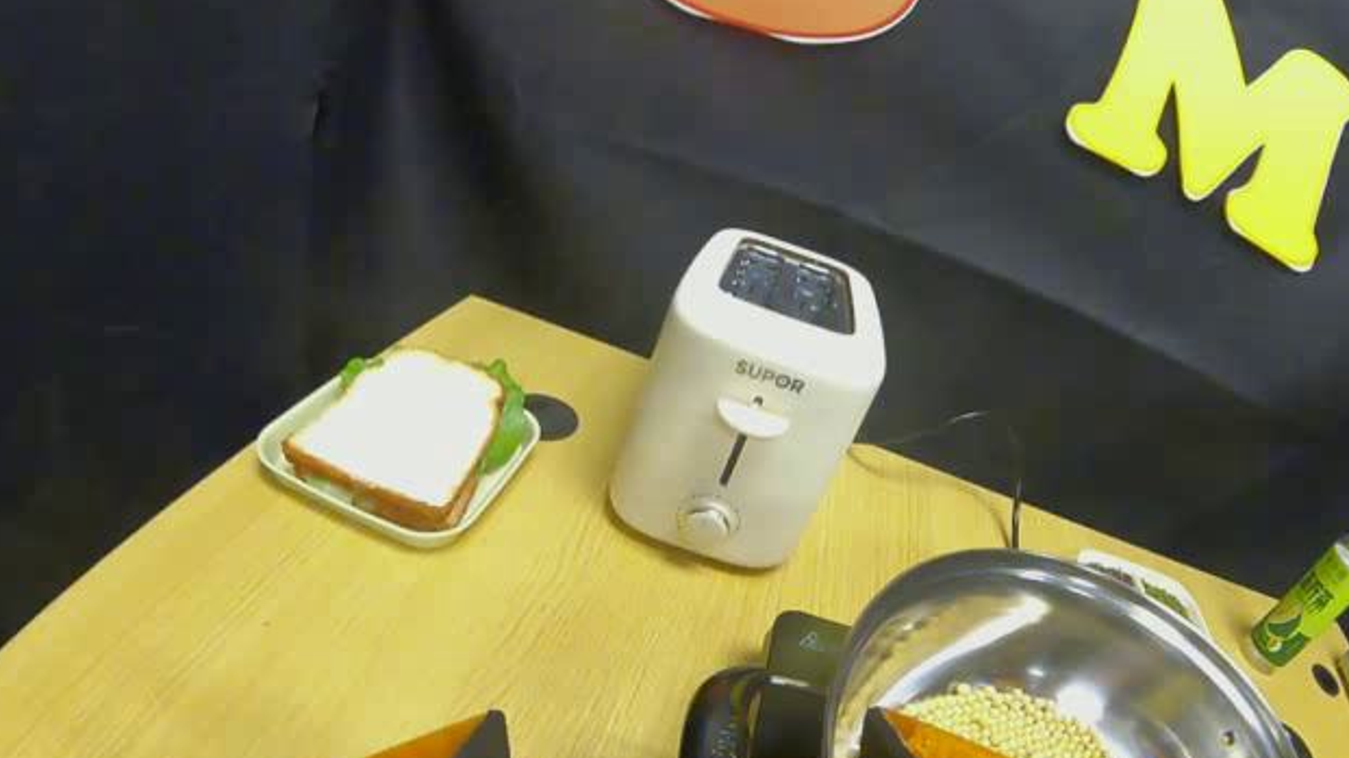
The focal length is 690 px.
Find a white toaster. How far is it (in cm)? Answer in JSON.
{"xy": [765, 374], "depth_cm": 33.0}
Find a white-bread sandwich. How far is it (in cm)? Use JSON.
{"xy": [398, 439], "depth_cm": 34.3}
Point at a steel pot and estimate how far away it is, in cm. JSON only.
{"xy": [998, 617], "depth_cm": 28.0}
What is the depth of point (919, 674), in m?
0.269
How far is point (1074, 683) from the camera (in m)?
0.288
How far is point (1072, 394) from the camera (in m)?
0.663
